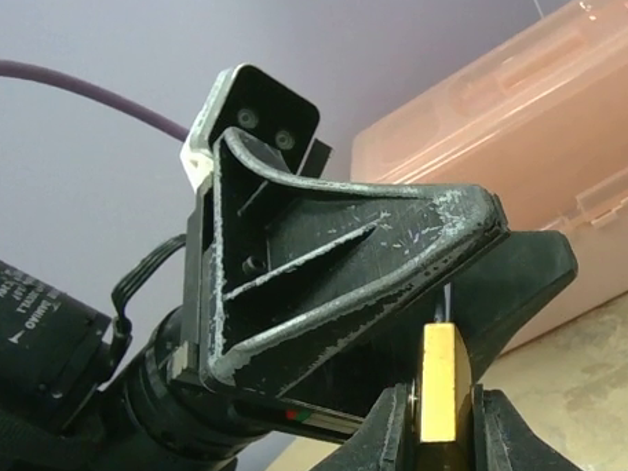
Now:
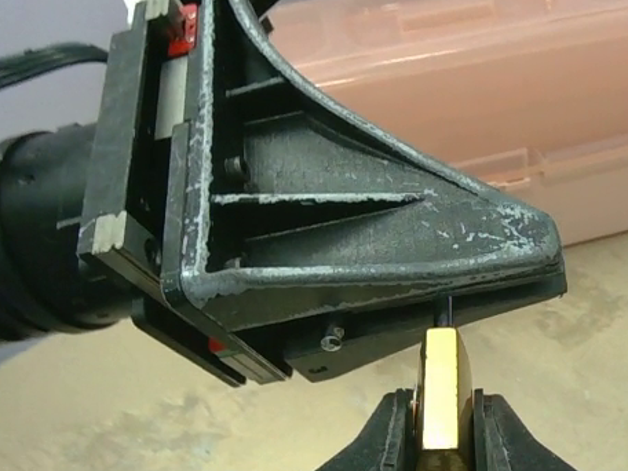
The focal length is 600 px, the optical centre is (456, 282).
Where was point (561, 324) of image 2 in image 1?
out of view
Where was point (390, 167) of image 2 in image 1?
moved
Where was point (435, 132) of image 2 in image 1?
[558, 169]
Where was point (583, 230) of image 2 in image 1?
out of view
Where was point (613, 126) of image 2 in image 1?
out of view
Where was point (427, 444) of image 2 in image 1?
moved
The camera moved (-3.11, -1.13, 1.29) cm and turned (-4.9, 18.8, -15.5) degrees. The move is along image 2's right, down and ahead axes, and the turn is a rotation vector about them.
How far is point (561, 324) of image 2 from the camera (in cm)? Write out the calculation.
Same point in image 1: out of view, so can't triangulate
Estimated depth ~ 50.8 cm
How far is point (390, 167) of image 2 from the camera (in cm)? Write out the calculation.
Same point in image 1: it moved, so can't triangulate
Estimated depth ~ 15.0 cm
